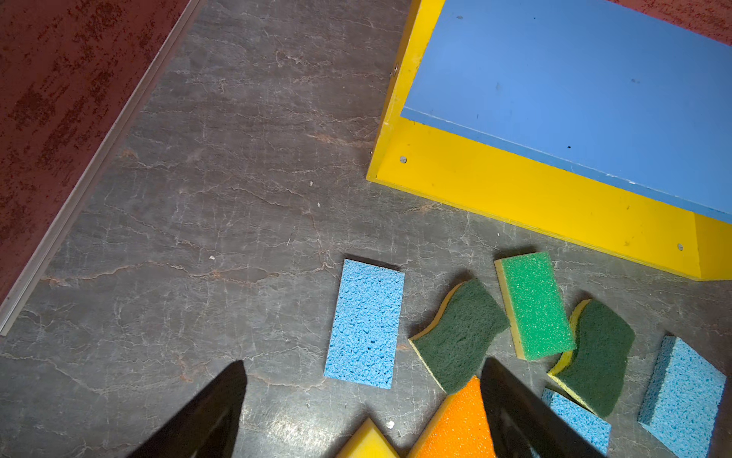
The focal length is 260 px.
Query: Point 528,148 and point 500,270: which one is nearer to the camera? Answer in JSON.
Result: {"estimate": "point 528,148"}
Query: Depth estimate for point 361,211, please. I need it in centimetres. Answer in JSON.
Result: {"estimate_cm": 34.0}
Query: Give me the range from the camera to point 506,187. I need it in centimetres. Answer in JSON.
Result: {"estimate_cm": 36.3}
Query: From where this photo was taken, how far away is point 64,351, in centimetres? Answer in JSON.
Result: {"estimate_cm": 26.3}
Query: What's the distance from my viewpoint to point 626,26, in centimetres? Answer in JSON.
Result: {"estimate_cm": 27.2}
